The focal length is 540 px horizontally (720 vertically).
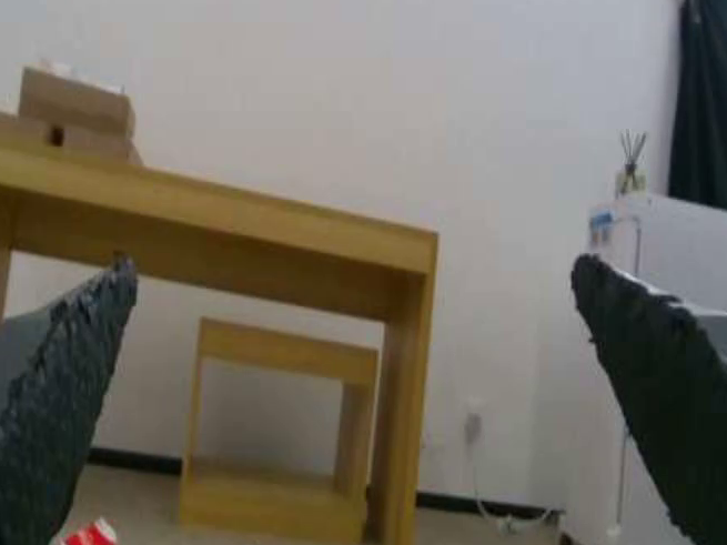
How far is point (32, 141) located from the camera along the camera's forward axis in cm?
140.5

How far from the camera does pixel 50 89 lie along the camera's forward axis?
4.745ft

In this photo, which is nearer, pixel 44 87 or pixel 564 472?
pixel 44 87

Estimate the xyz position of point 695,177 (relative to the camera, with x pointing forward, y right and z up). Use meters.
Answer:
(2.749, 1.602, 0.347)

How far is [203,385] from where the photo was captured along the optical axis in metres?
2.076

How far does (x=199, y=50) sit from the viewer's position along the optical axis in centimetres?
214.5

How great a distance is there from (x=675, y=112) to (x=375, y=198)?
1605 mm

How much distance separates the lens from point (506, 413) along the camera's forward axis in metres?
2.454

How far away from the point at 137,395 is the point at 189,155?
2.444ft

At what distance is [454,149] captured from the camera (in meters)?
2.437

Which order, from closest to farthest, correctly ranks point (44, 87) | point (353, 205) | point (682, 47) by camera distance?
point (44, 87), point (353, 205), point (682, 47)

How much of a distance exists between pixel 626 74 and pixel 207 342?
225.0cm

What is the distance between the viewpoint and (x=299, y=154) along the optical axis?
2241mm

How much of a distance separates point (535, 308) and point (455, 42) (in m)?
0.973

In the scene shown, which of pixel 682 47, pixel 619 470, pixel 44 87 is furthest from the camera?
pixel 682 47

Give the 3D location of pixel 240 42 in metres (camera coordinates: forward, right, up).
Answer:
(2.193, -0.516, 0.717)

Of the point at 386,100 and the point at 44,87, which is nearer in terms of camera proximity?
the point at 44,87

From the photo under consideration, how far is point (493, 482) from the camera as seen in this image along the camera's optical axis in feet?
7.933

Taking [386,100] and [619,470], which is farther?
[386,100]

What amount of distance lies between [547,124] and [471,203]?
488 mm

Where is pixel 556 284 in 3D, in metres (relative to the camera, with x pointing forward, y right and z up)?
(2.554, 0.880, -0.043)

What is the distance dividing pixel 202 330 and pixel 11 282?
88.9 centimetres

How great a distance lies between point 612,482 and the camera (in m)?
1.954
